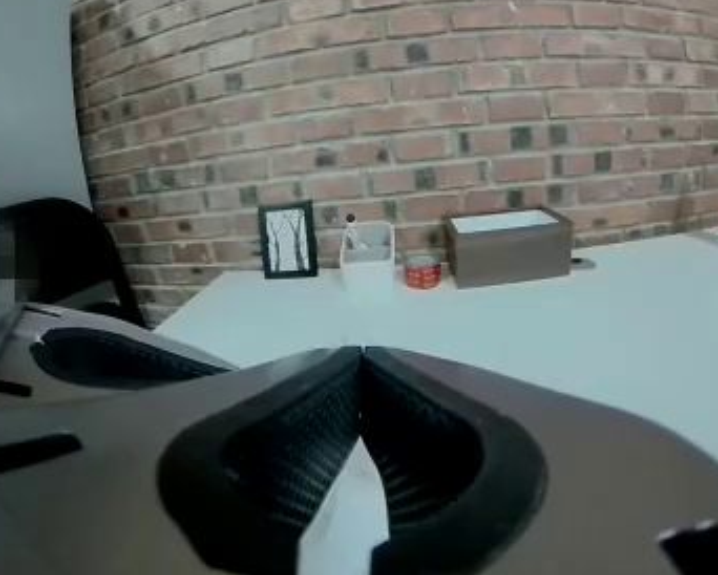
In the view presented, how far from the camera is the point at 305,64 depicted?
1.557 feet

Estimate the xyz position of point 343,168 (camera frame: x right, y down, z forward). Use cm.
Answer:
(-3.1, -22.0, 56.2)

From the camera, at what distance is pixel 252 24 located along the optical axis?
17.48 inches

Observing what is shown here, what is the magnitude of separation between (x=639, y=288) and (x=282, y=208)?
0.64m

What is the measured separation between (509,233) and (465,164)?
0.16 m

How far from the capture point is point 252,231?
0.65 m

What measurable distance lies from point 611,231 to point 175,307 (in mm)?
1037

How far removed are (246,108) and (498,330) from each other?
1.903 feet

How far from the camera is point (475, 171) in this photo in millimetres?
532

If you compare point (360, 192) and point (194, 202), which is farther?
point (194, 202)

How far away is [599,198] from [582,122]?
0.16 m

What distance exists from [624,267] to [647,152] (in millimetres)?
262

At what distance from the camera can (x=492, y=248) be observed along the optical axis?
471 mm

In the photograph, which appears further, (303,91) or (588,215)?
(588,215)

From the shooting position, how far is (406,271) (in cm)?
54.1

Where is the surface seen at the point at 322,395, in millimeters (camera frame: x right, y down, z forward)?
(-10, 30, 90)

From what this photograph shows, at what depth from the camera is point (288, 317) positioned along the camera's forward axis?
50.8 cm

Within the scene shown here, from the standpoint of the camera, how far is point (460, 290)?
50.8cm

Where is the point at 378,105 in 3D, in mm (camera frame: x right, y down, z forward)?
(35, -321, 498)

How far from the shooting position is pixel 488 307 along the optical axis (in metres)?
0.45

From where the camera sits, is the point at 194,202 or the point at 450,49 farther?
the point at 194,202
